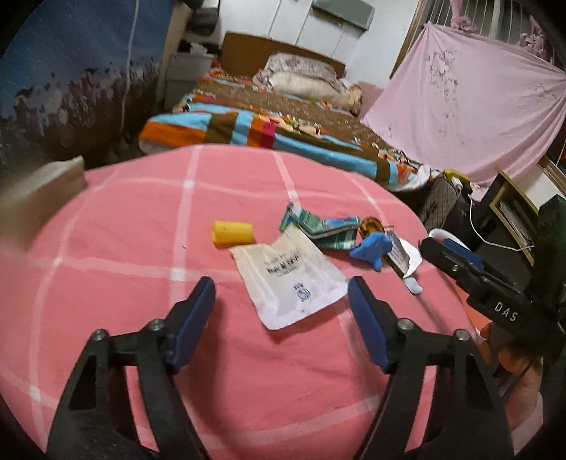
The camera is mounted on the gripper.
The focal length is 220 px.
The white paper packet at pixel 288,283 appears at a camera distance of 133 mm.
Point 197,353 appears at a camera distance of 94 mm.
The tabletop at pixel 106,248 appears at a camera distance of 118 mm.
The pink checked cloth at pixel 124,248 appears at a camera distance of 124 mm.
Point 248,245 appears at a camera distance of 151 mm.
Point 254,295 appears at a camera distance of 122 mm.
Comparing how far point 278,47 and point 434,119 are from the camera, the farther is point 278,47.
